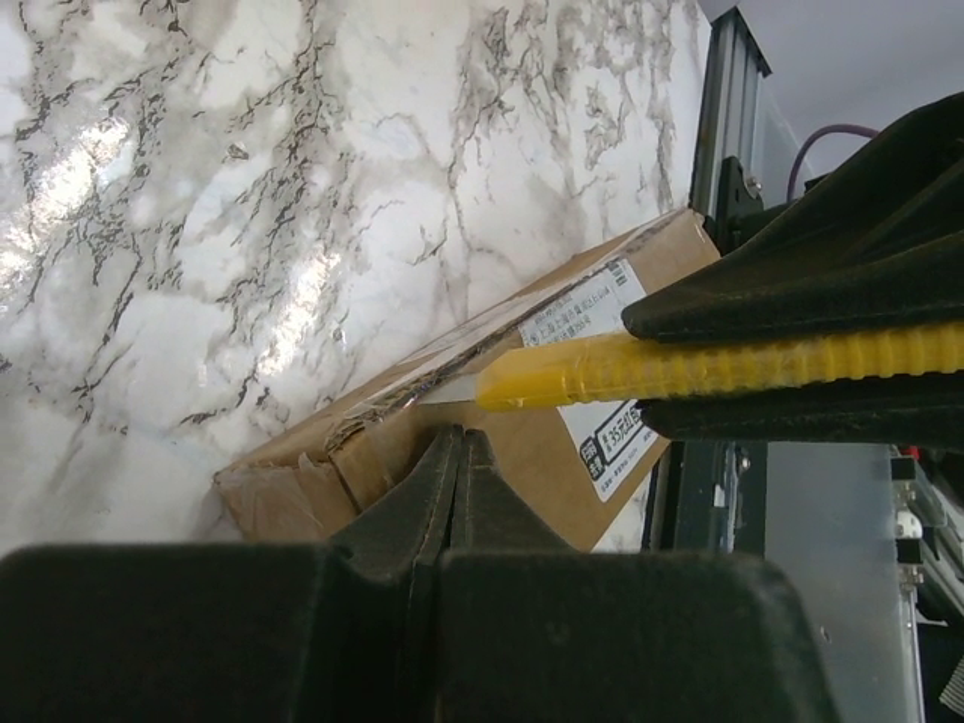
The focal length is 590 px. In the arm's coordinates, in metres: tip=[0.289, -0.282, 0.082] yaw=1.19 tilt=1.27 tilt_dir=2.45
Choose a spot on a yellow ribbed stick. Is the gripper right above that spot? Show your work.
Yellow ribbed stick: pixel (607, 368)
Going straight down, the gripper lands at: (460, 442)
Error right in the image ≈ -0.003 m
Error up in the image ≈ 0.010 m
Image right, in the arm's axes = (cos(yaw), sin(yaw)) = (cos(1.19), sin(1.19)) = (0.372, 0.928)
Image up, in the arm's axes = (-sin(yaw), cos(yaw)) = (-0.928, 0.372)
Move = error right · image right + error up · image up = -0.003 · (0.372, 0.928) + 0.010 · (-0.928, 0.372) = (-0.010, 0.001) m
Goal = tip + move = (0.289, -0.282) + (-0.010, 0.001) = (0.279, -0.281) m
Distance to move = √((-0.010)² + 0.001²) = 0.010 m
Lined up (within 0.02 m)? 0.010 < 0.02, so yes
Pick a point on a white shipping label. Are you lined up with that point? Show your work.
White shipping label: pixel (610, 436)
Going straight down, the gripper lands at: (460, 442)
Error right in the image ≈ 0.070 m
Error up in the image ≈ 0.010 m
Image right, in the arm's axes = (cos(yaw), sin(yaw)) = (cos(1.19), sin(1.19)) = (0.372, 0.928)
Image up, in the arm's axes = (-sin(yaw), cos(yaw)) = (-0.928, 0.372)
Move = error right · image right + error up · image up = 0.070 · (0.372, 0.928) + 0.010 · (-0.928, 0.372) = (0.017, 0.069) m
Goal = tip + move = (0.289, -0.282) + (0.017, 0.069) = (0.306, -0.213) m
Distance to move = √(0.017² + 0.069²) = 0.071 m
Lined up (within 0.02 m)? 0.071 ≥ 0.02, so no
